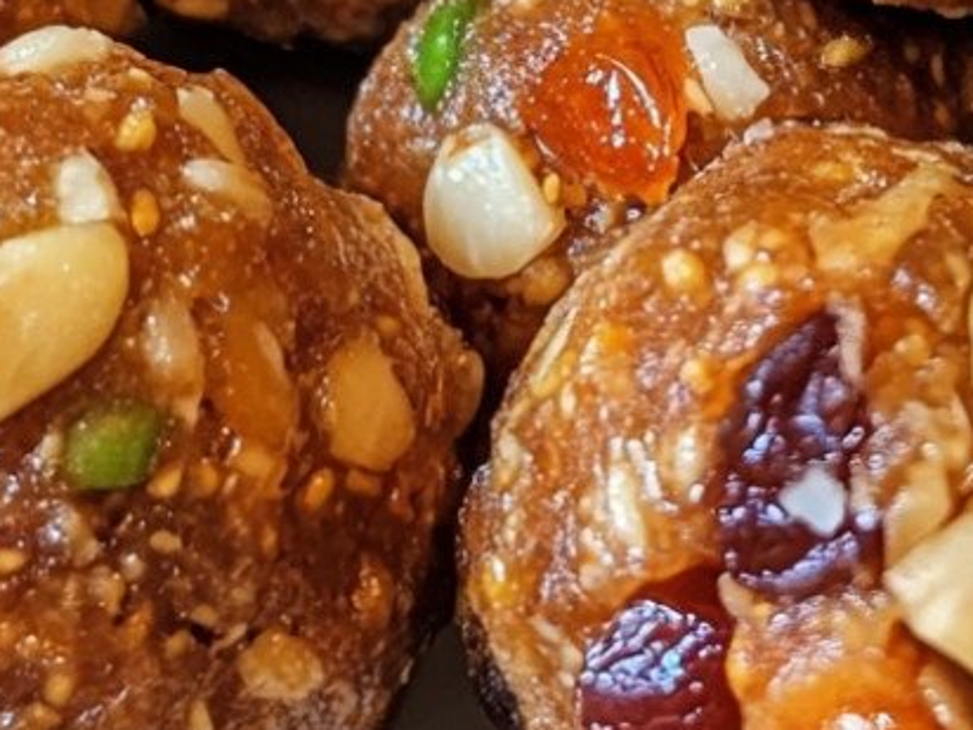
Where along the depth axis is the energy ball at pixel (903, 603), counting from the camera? 13.8 cm
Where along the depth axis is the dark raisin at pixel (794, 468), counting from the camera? 14.1 cm
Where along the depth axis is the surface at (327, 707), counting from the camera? 15.4 cm
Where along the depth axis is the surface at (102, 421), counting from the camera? 14.7 cm
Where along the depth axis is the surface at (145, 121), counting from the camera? 15.4 cm
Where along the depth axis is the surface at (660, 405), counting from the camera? 14.4 cm
